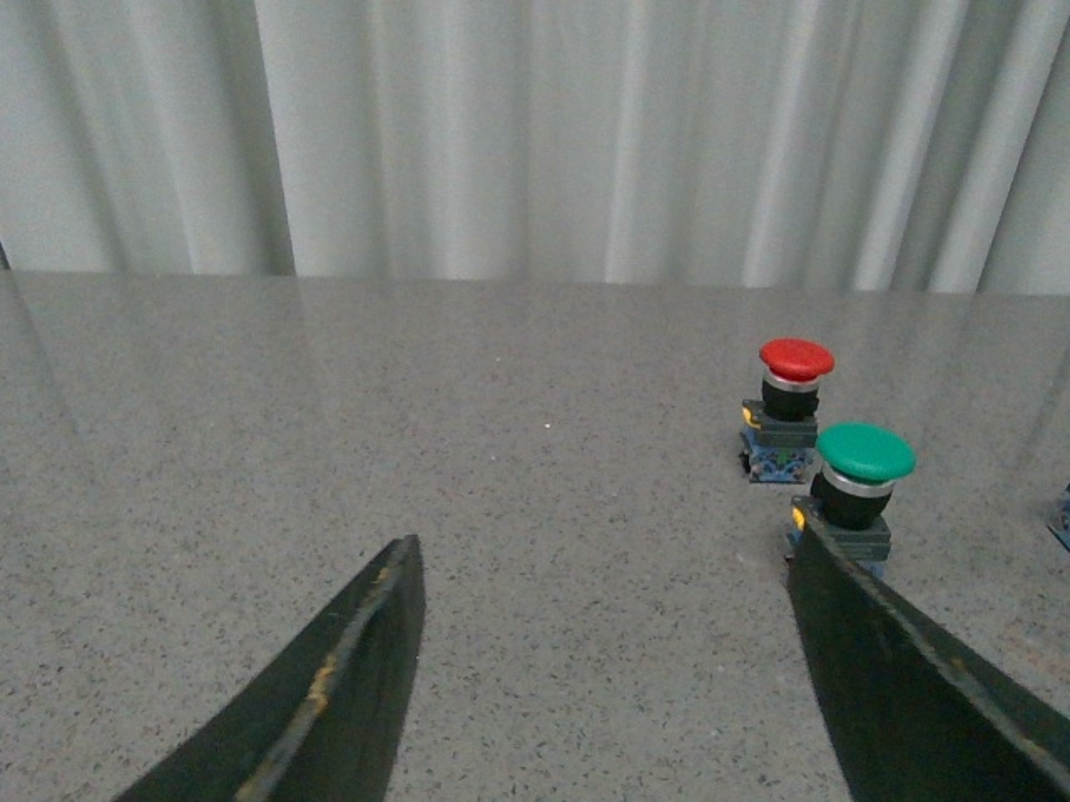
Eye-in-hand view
The real width of the red button near (796, 360) is roughly 35 millimeters.
From the lens, the red button near (796, 360) is about 346 millimeters away.
From the viewpoint of this photo, the green button near (866, 451) is 274 millimeters away.
Straight-line distance, the red button near (796, 360) to the green button near (866, 451): 84 millimeters.
